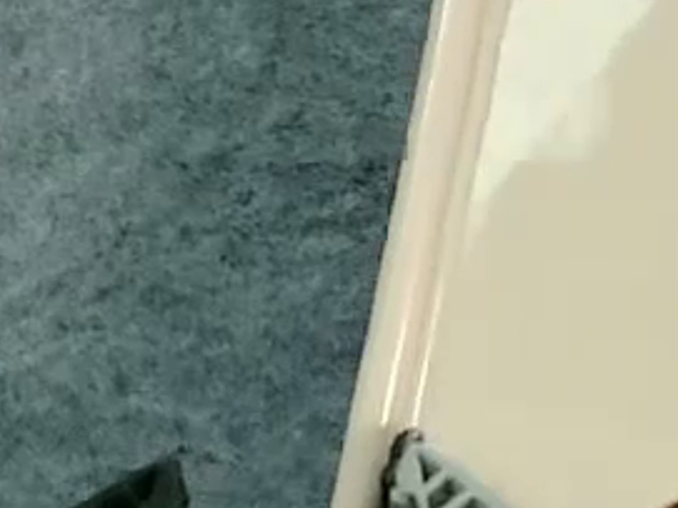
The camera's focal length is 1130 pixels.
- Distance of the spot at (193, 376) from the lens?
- About 0.187 m
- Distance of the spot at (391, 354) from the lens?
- About 0.146 m
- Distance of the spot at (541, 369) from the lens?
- About 0.141 m
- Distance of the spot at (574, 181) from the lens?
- About 0.142 m
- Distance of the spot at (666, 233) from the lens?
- About 0.138 m
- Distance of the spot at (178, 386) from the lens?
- About 0.187 m
